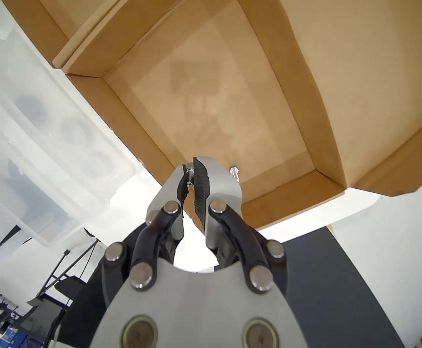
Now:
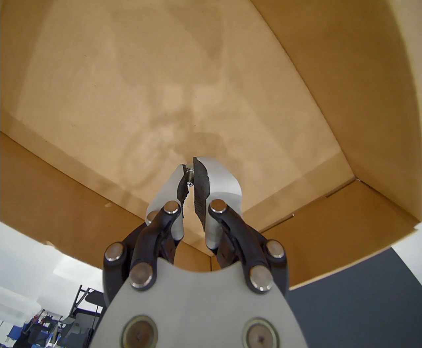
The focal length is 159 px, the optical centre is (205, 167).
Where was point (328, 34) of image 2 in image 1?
[298, 88]
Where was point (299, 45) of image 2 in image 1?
[288, 90]
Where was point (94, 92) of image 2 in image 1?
[186, 89]
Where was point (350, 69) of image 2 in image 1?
[305, 102]
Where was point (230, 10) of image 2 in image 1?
[261, 69]
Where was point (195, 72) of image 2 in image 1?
[239, 92]
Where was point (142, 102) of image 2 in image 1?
[208, 100]
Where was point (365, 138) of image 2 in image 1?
[314, 137]
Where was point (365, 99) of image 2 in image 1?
[311, 116]
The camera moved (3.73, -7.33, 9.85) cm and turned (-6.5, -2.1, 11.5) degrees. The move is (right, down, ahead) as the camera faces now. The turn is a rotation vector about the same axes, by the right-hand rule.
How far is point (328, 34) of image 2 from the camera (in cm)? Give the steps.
In image 1: (298, 88)
Lens distortion: too large to triangulate
Estimated depth ≈ 6.3 cm
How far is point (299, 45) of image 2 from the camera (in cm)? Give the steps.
In image 1: (288, 90)
Lens distortion: too large to triangulate
Estimated depth ≈ 8.3 cm
